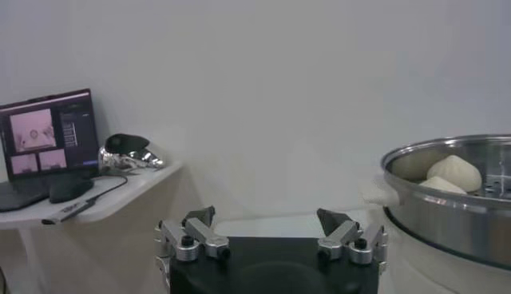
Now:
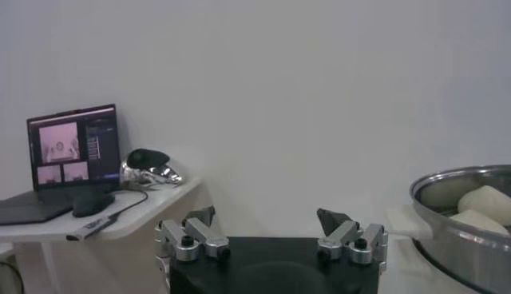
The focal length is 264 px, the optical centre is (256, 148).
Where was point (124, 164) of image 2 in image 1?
[103, 150]
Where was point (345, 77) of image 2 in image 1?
[322, 55]
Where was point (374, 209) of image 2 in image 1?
[352, 186]
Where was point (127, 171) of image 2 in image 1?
[106, 157]
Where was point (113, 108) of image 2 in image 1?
[88, 92]
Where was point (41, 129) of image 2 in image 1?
[12, 117]
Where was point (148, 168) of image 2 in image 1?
[127, 153]
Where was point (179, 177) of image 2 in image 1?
[160, 161]
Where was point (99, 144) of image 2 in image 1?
[75, 130]
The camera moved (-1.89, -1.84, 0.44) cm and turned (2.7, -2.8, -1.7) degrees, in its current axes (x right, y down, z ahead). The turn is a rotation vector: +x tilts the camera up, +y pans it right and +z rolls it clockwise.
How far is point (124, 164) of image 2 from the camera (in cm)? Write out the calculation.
Match in image 1: (103, 150)
Lens distortion: small
Without the rotation = (103, 150) rotated by (-2.7, 2.8, 1.7) degrees = (119, 158)
Shift in y = 158 - 164 = -6 px, too small to triangulate
Depth by eye: about 74.6 cm
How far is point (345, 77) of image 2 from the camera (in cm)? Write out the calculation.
Match in image 1: (322, 55)
Lens distortion: small
Without the rotation = (322, 55) rotated by (-2.7, 2.8, 1.7) degrees = (337, 70)
Shift in x = 337 - 345 = -8 px, too small to triangulate
Depth by eye: about 68.0 cm
